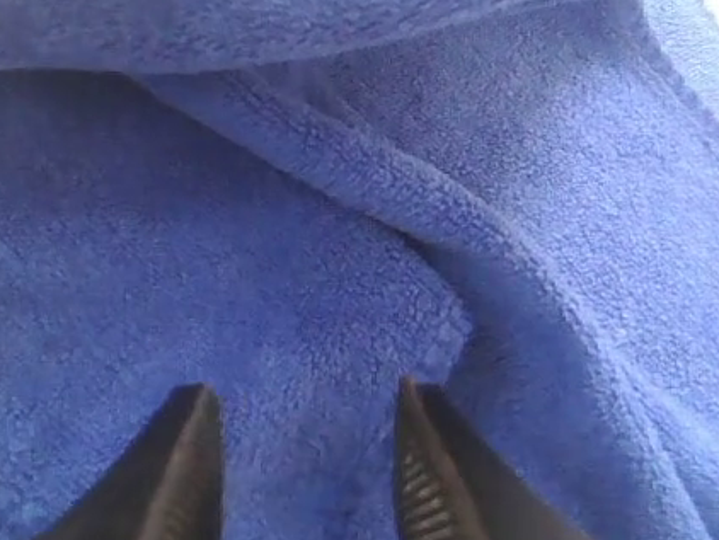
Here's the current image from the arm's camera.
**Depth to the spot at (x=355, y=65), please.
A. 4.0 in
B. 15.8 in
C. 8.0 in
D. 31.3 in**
C

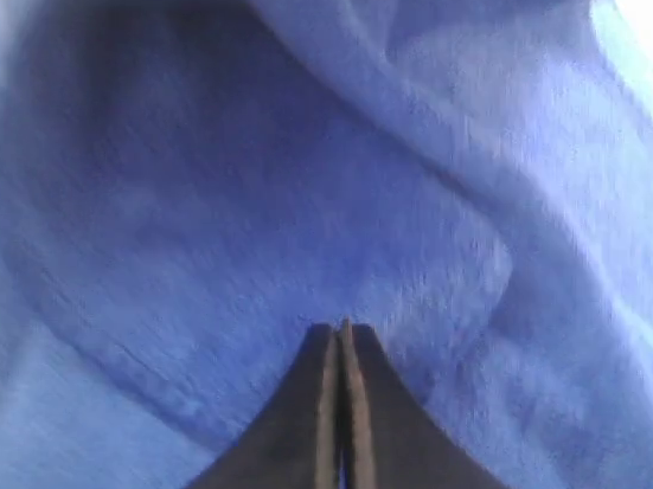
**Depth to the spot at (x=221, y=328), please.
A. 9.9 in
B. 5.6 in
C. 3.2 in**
B

